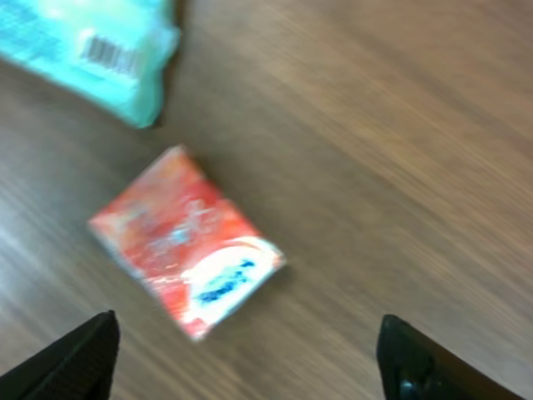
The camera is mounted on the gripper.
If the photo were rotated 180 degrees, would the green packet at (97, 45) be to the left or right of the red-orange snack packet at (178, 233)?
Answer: Right
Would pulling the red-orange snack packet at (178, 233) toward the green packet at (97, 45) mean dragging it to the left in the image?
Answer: Yes
